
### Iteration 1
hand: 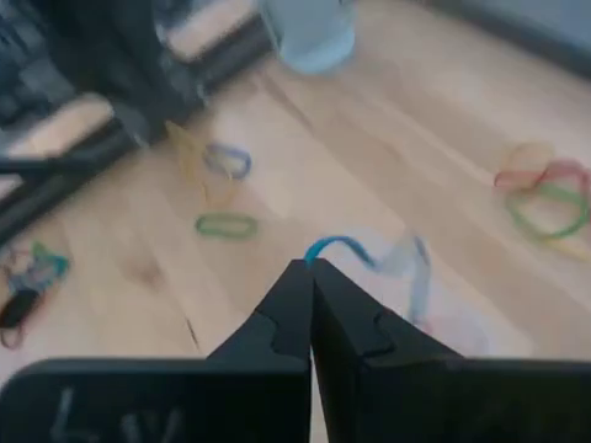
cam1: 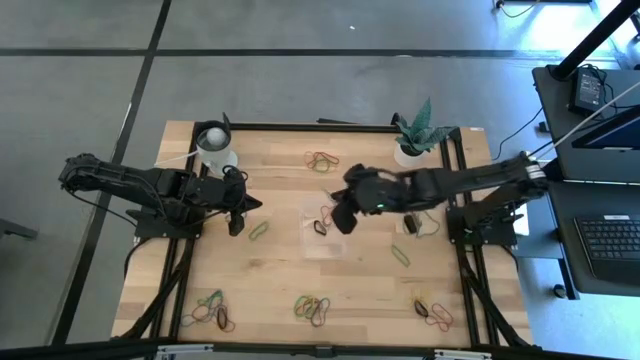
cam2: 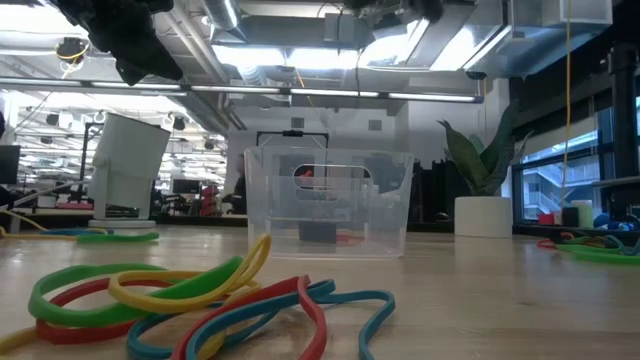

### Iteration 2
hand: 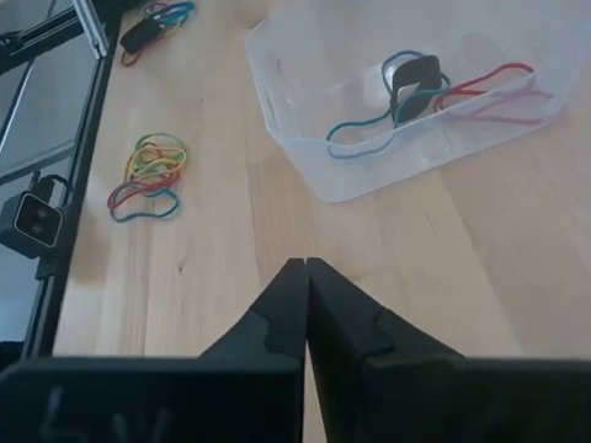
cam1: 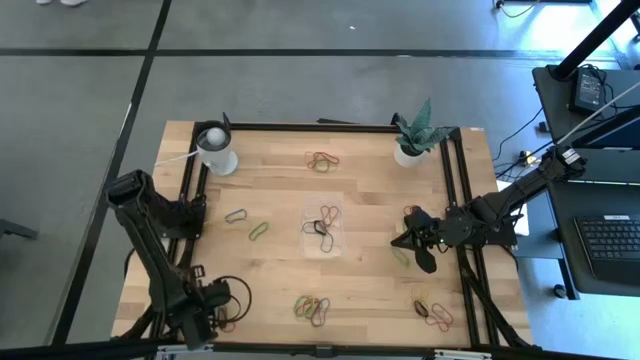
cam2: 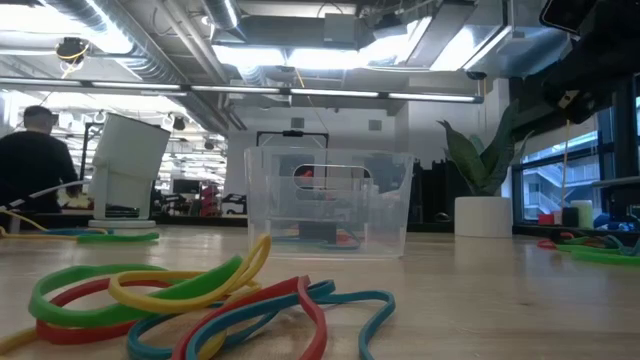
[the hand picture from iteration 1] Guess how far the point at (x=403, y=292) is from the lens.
37.6cm.

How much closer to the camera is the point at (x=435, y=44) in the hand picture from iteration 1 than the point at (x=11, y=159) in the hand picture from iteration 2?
146.5cm.

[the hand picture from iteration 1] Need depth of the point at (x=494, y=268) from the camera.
36.9cm.

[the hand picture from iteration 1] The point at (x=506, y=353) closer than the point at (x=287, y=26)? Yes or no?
Yes.

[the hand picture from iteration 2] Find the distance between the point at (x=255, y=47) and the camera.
31.1cm.

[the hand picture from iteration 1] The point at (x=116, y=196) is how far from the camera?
51.9cm.

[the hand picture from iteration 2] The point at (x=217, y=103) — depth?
40.7cm.

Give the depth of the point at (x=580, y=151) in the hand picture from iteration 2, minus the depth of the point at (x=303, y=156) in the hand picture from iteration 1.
-21.7cm.

